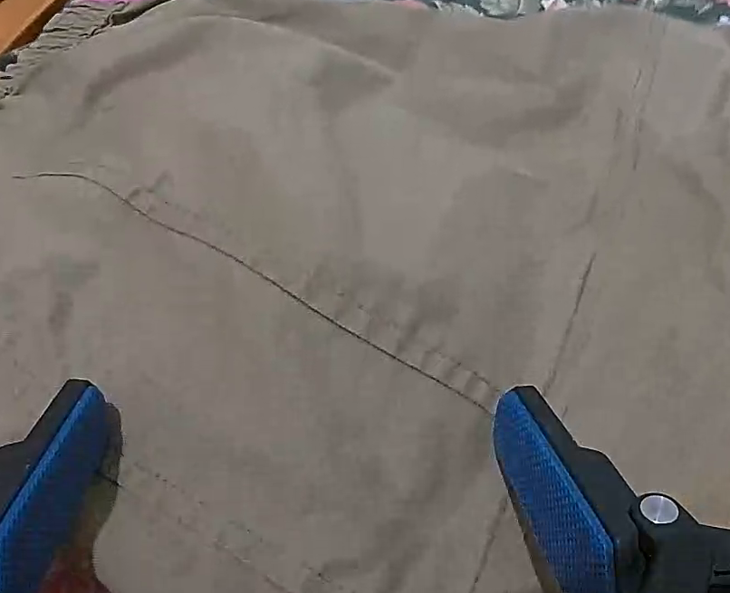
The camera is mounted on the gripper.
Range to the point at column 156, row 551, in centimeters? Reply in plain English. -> Somewhere near 9.5 centimeters.
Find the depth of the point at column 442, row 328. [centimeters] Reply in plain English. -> It's 14.1 centimeters away.
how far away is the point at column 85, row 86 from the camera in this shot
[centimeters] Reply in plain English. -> 20.6 centimeters from the camera.
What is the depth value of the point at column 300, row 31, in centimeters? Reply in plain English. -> Its depth is about 23.7 centimeters.
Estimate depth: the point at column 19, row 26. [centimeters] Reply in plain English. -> 53.6 centimeters or so.
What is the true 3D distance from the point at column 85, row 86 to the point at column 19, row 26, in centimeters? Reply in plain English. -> Just about 50.9 centimeters.
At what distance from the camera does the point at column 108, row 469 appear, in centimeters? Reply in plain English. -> 10.4 centimeters or so.
